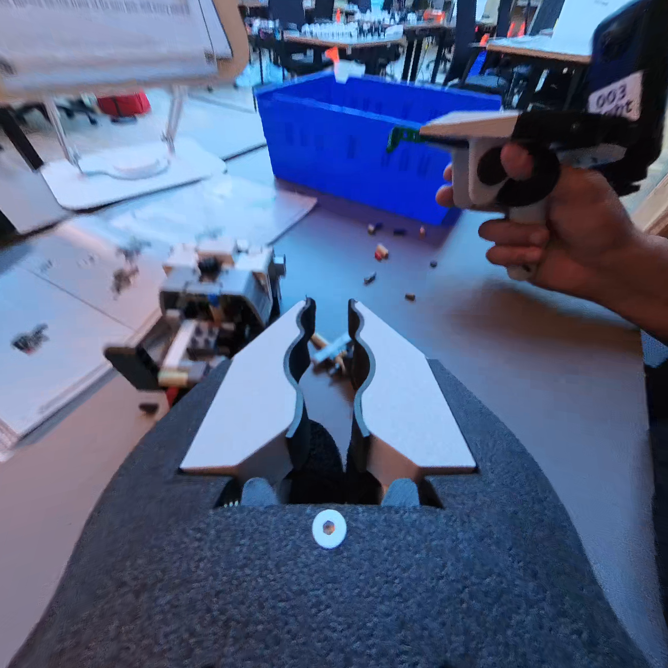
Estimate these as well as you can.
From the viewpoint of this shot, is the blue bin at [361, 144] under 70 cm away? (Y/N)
Y.
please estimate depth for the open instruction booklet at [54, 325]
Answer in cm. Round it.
~23 cm.
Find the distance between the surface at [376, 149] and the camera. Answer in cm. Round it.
~33 cm.
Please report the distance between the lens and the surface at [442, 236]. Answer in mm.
~350 mm.
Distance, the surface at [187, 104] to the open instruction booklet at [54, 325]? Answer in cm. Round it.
~449 cm.
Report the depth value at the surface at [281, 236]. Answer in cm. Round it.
~33 cm.
